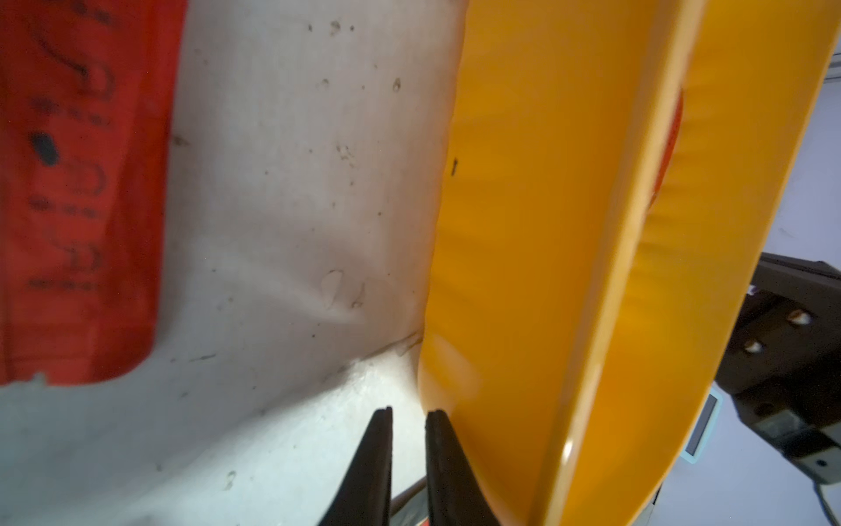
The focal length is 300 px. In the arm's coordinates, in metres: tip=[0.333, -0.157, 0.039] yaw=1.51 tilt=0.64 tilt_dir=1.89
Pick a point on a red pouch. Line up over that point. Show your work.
Red pouch: at (89, 55)
Spot straight below the gripper: (379, 387)
Error right in the image ≈ -0.058 m
Error up in the image ≈ 0.090 m
Image right, in the arm's axes = (cos(yaw), sin(yaw)) = (cos(1.51), sin(1.51)) = (0.061, 0.998)
Image up, in the arm's axes = (-sin(yaw), cos(yaw)) = (-0.998, 0.061)
Move = error right × image right + error up × image up = -0.058 × (0.061, 0.998) + 0.090 × (-0.998, 0.061) = (-0.093, -0.052) m
Target = tip + move = (0.333, -0.157) + (-0.093, -0.052) = (0.240, -0.209) m
Length of the move = √((-0.093)² + (-0.052)²) = 0.107 m
Already lined up (within 0.02 m)? 0.107 ≥ 0.02, so no
